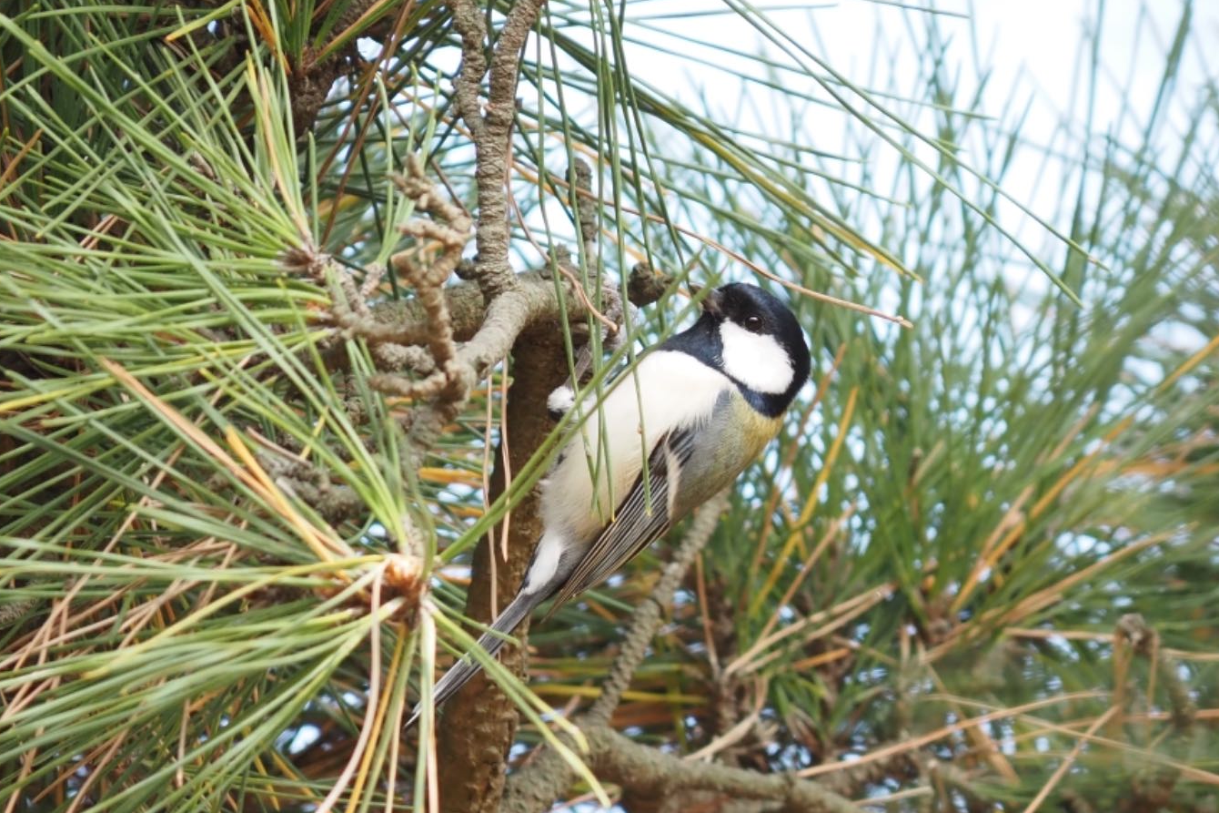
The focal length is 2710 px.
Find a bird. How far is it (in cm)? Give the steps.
Position in the image: (657, 449)
Opposite edges: (410, 717), (787, 307)
Span in the image = sqrt((787 - 410)^2 + (717 - 307)^2) = 557 px
Physical span: about 13.6 cm
Depth = focal length * physical span / span in the image = 2710 * 13.6 / 557 = 66.2 cm
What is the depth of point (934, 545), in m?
0.704
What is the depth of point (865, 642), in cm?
70.7
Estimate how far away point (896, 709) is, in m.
0.680
